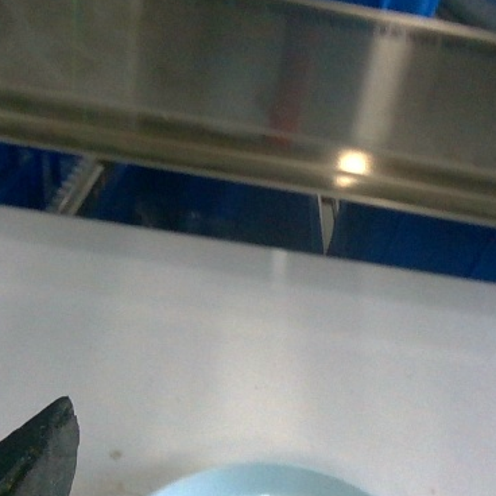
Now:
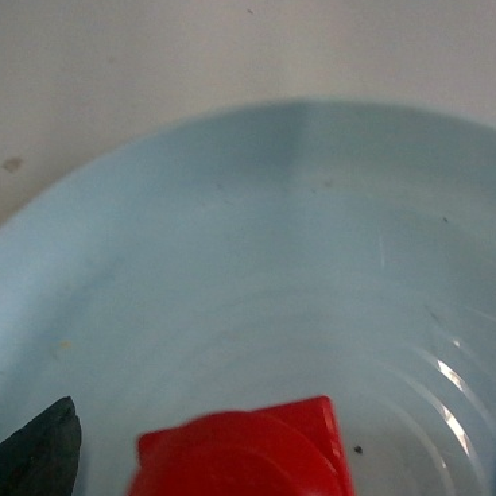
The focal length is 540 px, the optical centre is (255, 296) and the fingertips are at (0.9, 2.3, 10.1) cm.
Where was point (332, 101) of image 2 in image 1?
[297, 466]
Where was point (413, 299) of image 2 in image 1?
out of view
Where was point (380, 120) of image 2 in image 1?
[320, 478]
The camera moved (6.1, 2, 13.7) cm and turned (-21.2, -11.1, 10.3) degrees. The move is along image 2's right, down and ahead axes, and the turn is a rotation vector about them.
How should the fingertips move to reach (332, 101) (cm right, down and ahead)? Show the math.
Same point in image 1: (297, 466)
Lens distortion: small
With the camera's turn undone = (297, 466) rotated by (21.2, 11.1, -10.3) degrees = (414, 244)
Parallax in y = 244 - 101 = 143 px
Pixels from centre = 244 - 296 = -52 px
Depth = (focal length · move down - pixels from centre · move ahead) / parallax = (540 · 2 - (-52) · 13.7) / 143 = (1080 - (-712.4)) / 143 = 1792.4 / 143 = 12.5 cm
Right of the camera = (x - centre x) · depth / focal length = (332 - 255) · 12.5 / 540 = 1.8 cm
Down from the camera = (y - centre y) · depth / focal length = (101 - 296) · 12.5 / 540 = -4.5 cm
Offset = (right, down, depth) - fingertips = (1.8, -4.5, 12.5) - (0.9, 2.3, 10.1) = (0.9, -6.8, 2.4) cm
Between the fingers? no
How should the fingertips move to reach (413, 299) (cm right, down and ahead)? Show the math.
Same point in image 1: out of view, so can't triangulate
Depth by eye ≈ 12.3 cm
Right of the camera = (x - centre x) · depth / focal length = (413 - 255) · 12.3 / 540 = 3.6 cm
Down from the camera = (y - centre y) · depth / focal length = (299 - 296) · 12.3 / 540 = 0.1 cm
Offset = (right, down, depth) - fingertips = (3.6, 0.1, 12.3) - (0.9, 2.3, 10.1) = (2.7, -2.2, 2.2) cm
Between the fingers? no
